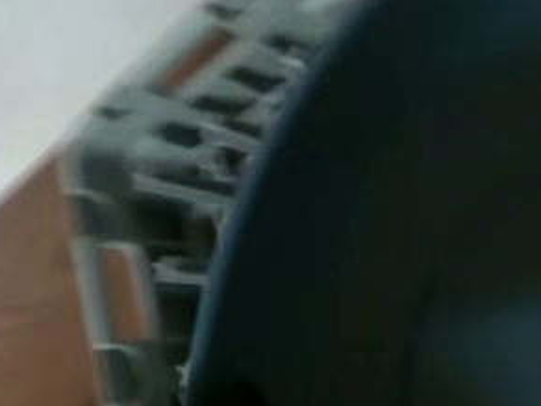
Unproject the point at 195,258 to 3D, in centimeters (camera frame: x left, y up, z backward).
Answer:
(5.0, -3.6, -39.1)

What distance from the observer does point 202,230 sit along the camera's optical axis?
400 millimetres

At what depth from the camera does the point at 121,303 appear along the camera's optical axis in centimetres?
34.0

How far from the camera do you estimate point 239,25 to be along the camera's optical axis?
1.021 ft

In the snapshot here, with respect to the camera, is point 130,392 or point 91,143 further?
point 91,143

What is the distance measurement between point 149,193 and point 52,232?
0.599 feet

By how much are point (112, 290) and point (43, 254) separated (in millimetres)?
237

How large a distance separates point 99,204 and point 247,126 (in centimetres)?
10.6

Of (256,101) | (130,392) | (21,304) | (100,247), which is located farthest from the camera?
(21,304)

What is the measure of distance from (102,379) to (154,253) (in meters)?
0.090

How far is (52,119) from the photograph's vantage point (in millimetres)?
509

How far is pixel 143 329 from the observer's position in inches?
13.15

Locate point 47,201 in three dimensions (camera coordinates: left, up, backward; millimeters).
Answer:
(208, 2, -542)

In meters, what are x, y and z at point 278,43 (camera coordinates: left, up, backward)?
(-0.004, 0.088, -0.336)

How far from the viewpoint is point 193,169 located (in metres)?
0.411

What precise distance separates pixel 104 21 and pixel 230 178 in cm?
14.9

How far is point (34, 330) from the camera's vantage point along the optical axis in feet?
1.729

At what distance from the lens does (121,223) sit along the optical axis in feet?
1.179

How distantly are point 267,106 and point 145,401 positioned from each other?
0.187m

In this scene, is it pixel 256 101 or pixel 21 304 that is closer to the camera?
pixel 256 101

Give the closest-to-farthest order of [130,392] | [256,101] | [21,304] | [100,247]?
1. [130,392]
2. [100,247]
3. [256,101]
4. [21,304]

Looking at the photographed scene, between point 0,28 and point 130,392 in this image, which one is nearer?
point 130,392

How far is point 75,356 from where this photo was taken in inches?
19.07
